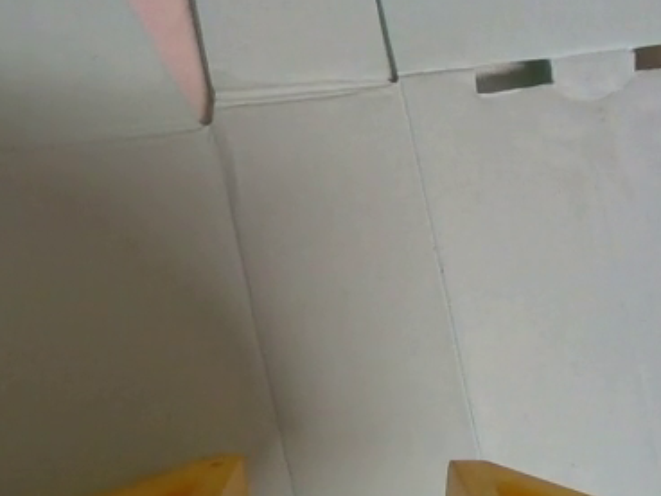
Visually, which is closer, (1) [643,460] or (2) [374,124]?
(2) [374,124]

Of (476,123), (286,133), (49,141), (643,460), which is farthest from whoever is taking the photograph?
(643,460)

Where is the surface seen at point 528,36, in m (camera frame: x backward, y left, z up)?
(-0.154, -0.043, 0.046)

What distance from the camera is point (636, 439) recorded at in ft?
0.539

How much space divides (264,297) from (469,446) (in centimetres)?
5.2

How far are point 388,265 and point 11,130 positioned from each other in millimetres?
64

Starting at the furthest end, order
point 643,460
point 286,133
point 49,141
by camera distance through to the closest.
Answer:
point 643,460, point 286,133, point 49,141

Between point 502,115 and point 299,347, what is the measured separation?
2.69 inches

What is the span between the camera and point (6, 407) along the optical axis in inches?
3.35

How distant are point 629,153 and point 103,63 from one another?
0.427 feet

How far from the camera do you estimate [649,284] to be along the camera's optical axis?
6.83 inches

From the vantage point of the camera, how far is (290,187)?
0.370ft

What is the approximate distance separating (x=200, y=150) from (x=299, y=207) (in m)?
0.019

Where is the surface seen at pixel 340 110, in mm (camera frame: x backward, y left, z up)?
(-120, -2, 23)

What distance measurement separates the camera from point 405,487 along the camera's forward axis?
0.121 meters

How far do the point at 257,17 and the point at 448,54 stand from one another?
4.3cm

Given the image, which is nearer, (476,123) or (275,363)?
(275,363)

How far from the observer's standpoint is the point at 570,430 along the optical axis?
15.0 cm

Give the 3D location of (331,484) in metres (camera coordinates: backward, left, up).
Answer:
(-0.112, 0.000, -0.037)

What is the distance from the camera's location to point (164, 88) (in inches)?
3.99

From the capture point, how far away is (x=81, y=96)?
94 millimetres

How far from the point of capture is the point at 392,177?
0.126m

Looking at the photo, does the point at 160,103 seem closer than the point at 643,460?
Yes
